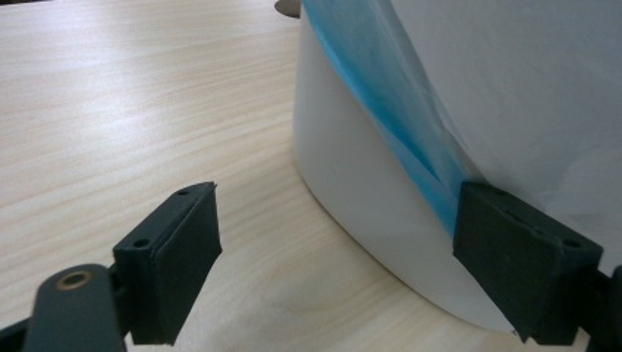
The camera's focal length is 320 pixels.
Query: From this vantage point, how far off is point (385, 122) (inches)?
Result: The camera is 4.3in from point (385, 122).
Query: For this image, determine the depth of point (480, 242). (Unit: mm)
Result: The depth is 82mm.
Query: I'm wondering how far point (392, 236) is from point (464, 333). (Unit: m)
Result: Around 0.061m, point to point.
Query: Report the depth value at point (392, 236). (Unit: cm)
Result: It's roughly 14.9cm from the lens.
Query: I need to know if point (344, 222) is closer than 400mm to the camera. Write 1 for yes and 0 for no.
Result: 1
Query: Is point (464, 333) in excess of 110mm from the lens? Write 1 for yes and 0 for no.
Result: 1
